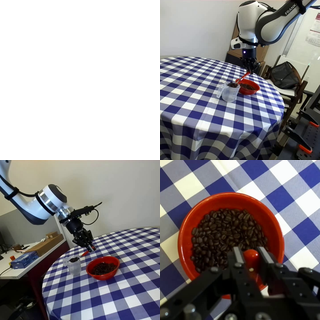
Let me check the distance from the red bowl @ [187, 226] to the spoon @ [252, 256]. Measure in millimeters. Answer in JSON.
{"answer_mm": 138}
Tell me how much more distant the red bowl @ [187, 226] is than the spoon @ [252, 256]. Measure in millimeters. Answer in JSON.
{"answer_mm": 93}
From where this photo was taken, how far away is the surface at [311, 218]? Measure in millimeters. Answer in JSON.
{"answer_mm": 349}
Kindly provide the distance between the surface at [214, 233] and the surface at [276, 297]. Measure in millimeters. Answer in JSON.
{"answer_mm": 209}
how far apart the surface at [289, 235] and the surface at [311, 296]
Measure in millimeters. Answer in JSON.
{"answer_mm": 249}
If you measured from the camera, would the surface at [276, 297] or the surface at [214, 233] be closer? Answer in JSON.
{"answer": "surface at [276, 297]"}
